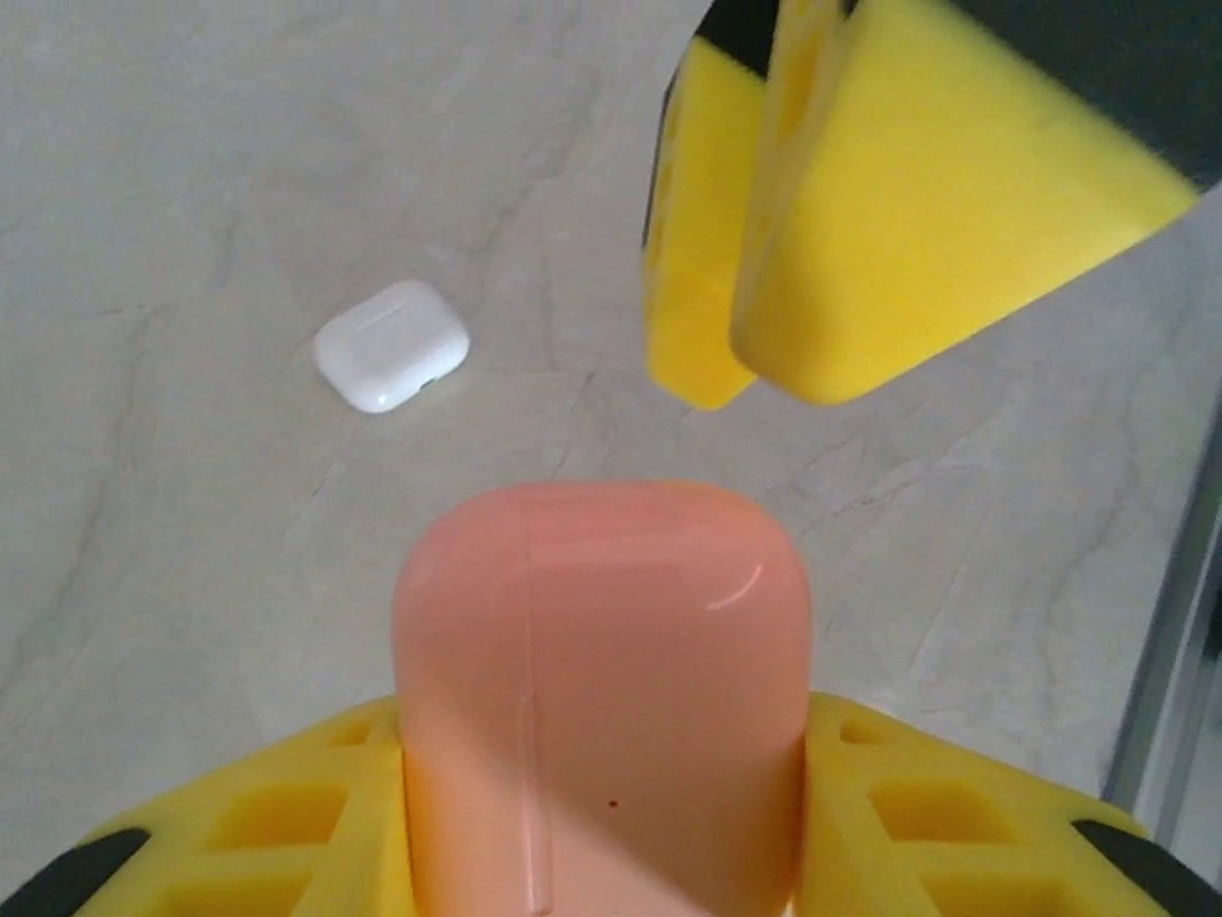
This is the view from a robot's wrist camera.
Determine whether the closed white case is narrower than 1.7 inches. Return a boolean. False
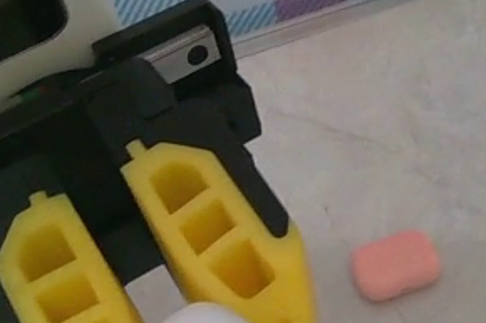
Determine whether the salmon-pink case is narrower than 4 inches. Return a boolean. True
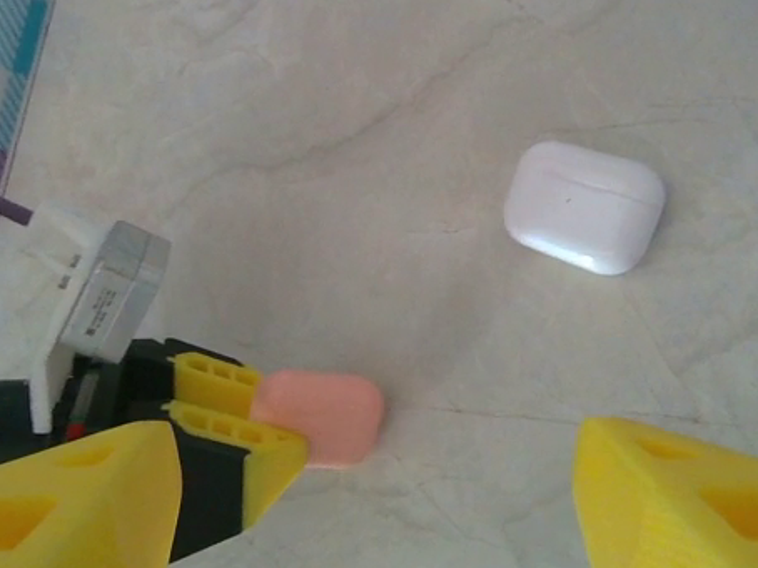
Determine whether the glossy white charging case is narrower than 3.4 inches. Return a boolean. True
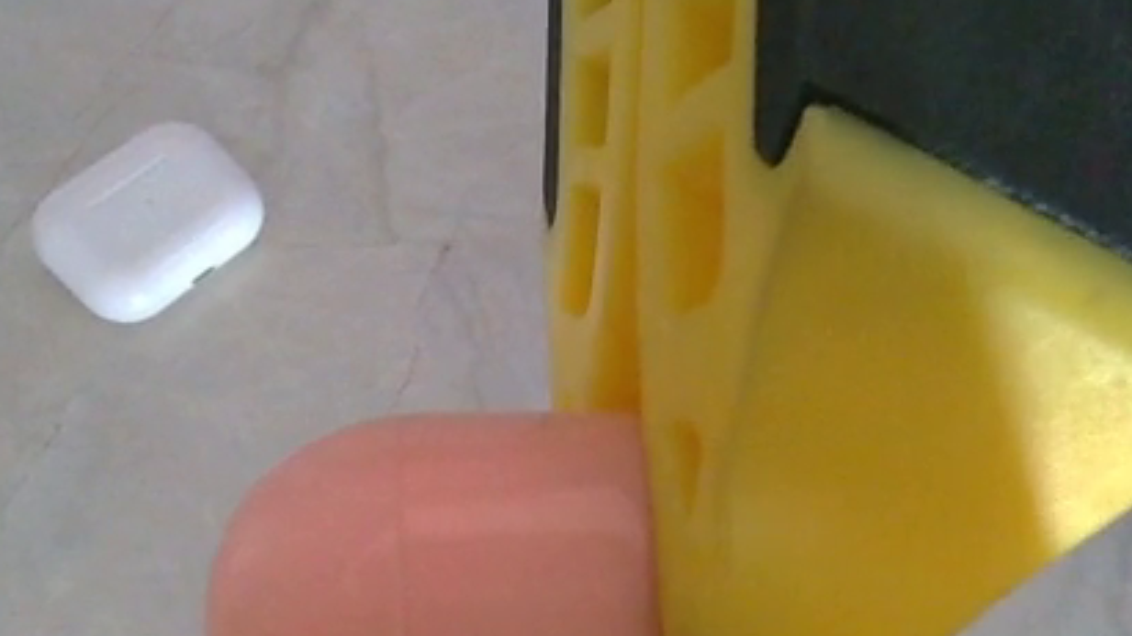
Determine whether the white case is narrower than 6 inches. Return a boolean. True
